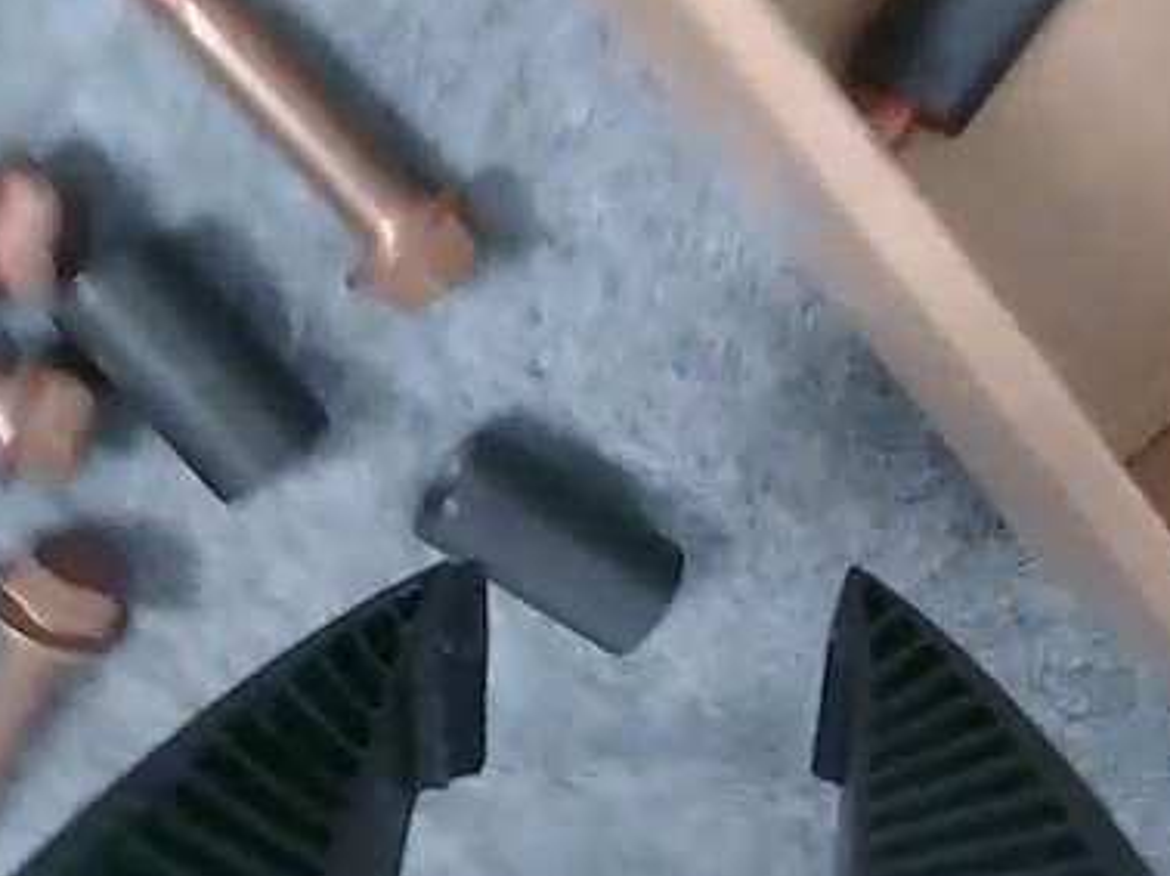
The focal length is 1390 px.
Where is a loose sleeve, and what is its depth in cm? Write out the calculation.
Position in the image: (549, 537)
Edge pixels: (454, 461), (675, 597)
Apparent size = sqrt((675 - 454)^2 + (597 - 461)^2) = 259 px
Physical size: about 3.6 cm
Depth = focal length * physical size / apparent size = 1390 * 3.6 / 259 = 19.3 cm
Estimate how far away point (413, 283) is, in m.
0.176
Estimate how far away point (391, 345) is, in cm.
19.3
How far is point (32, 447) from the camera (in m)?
0.174
